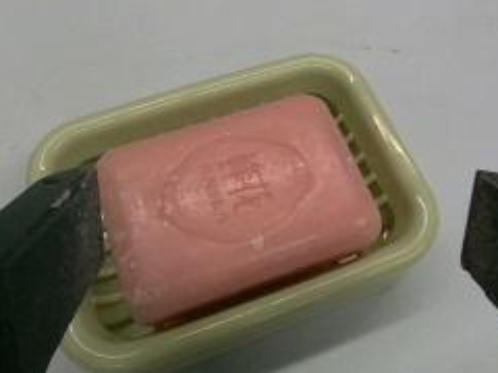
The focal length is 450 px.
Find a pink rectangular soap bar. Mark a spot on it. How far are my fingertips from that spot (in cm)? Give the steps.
Where the fingertips would meet: at (277, 195), depth: about 11.4 cm
Pink rectangular soap bar: at (239, 206), depth: about 12.8 cm
Ahead = object depth - fingertip depth = 12.8 - 11.4 = 1.4 cm
Right of the fingertips: about -0.9 cm
Down from the fingertips: about 0.4 cm
Straight-line distance = sqrt(ahead^2 + right^2 + down^2) = sqrt(1.4^2 + (-0.9)^2 + 0.4^2) = 1.7 cm
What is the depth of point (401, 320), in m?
0.158
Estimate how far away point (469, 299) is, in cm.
16.1
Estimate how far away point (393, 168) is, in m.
0.150
